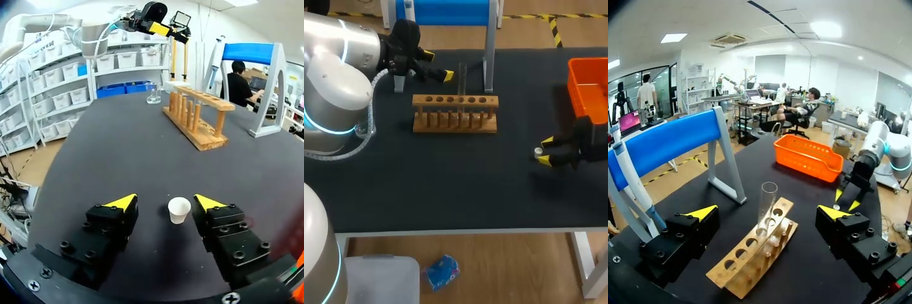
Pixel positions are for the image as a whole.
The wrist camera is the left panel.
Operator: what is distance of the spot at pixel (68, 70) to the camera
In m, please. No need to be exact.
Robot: 1.41 m, roughly.
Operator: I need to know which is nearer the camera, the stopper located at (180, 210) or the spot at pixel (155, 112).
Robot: the stopper located at (180, 210)
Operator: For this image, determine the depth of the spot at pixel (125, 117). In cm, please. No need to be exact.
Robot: Maybe 40 cm.
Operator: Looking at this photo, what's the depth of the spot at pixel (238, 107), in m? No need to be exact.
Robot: Its depth is about 0.47 m.
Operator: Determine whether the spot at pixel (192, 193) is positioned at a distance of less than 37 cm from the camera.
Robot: yes
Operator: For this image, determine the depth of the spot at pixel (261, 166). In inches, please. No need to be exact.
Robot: Approximately 7 in.
